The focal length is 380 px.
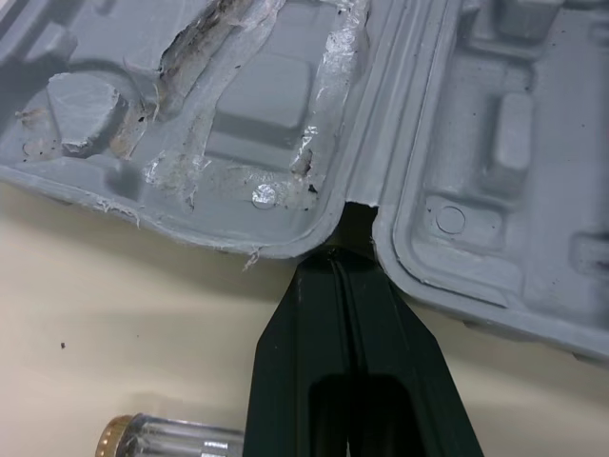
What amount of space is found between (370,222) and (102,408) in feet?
0.287

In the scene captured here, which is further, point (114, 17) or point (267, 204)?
point (114, 17)

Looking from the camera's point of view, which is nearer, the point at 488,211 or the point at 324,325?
the point at 324,325

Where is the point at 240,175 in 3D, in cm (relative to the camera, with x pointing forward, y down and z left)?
(9.9, -1.4, 1.7)

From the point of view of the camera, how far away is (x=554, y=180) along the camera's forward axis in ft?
0.331

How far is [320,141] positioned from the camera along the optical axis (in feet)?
0.324

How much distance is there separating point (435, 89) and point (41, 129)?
0.361 ft

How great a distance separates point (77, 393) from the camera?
0.337 ft

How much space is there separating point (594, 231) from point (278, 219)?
81mm

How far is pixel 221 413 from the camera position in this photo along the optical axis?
9.5 cm

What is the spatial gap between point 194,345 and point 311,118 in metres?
0.070

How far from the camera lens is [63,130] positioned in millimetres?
102

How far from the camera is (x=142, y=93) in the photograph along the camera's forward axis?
10.8 centimetres

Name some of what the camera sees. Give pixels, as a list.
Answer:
- clear tool handle (171, 439)

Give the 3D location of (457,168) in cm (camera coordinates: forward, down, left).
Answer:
(10.2, -1.7, -4.3)

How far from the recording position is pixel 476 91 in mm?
112

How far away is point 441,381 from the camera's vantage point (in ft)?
0.194

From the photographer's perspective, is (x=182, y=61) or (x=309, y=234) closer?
(x=309, y=234)
